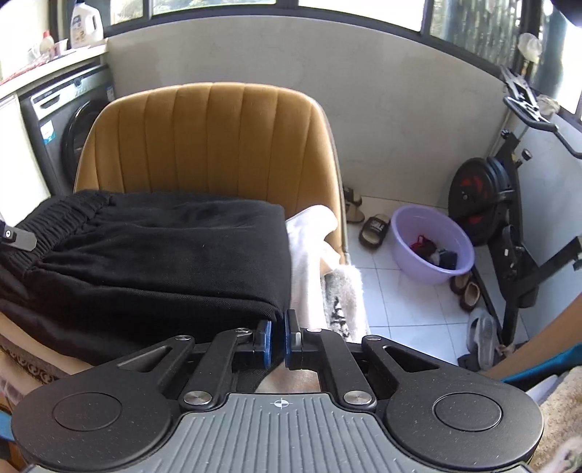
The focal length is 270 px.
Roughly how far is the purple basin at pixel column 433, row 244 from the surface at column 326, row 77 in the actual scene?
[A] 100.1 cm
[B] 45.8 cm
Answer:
[A] 100.1 cm
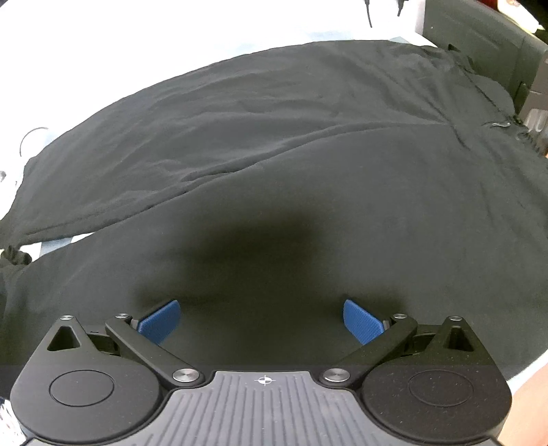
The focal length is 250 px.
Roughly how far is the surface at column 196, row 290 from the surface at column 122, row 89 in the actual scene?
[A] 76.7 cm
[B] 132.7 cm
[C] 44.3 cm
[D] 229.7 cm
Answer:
[C] 44.3 cm
